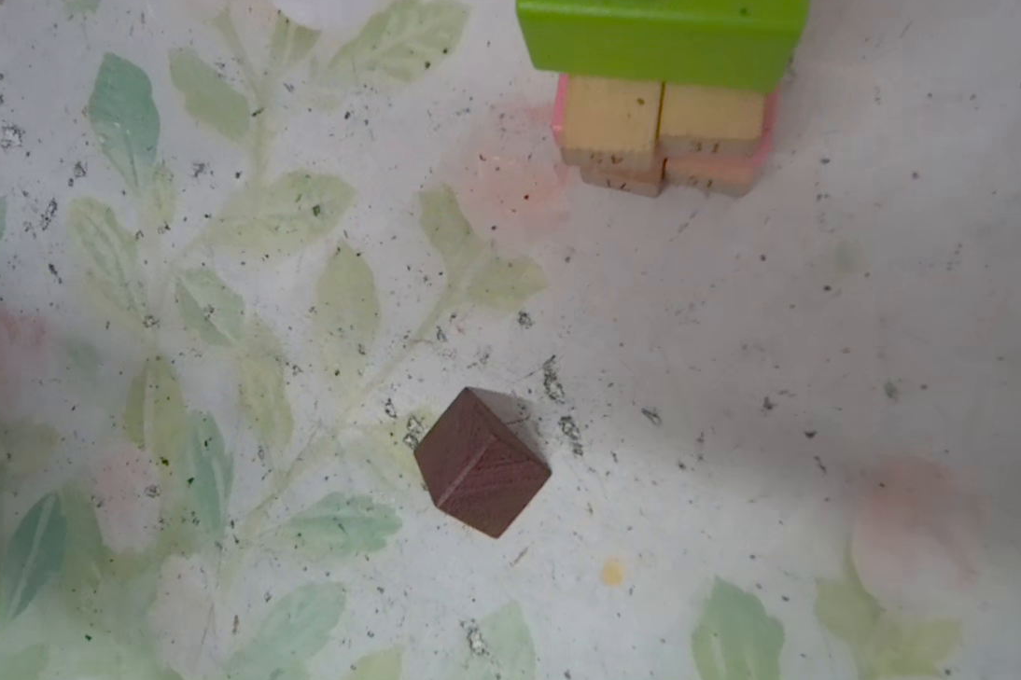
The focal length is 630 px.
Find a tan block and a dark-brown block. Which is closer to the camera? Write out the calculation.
Tan block: pixel (610, 107), depth ≈ 16.1 cm
Dark-brown block: pixel (486, 472), depth ≈ 19.6 cm
Compare the depths: 16.1 < 19.6
Closer to the camera: tan block
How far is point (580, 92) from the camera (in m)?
0.162
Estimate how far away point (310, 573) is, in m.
0.227
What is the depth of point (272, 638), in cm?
23.0
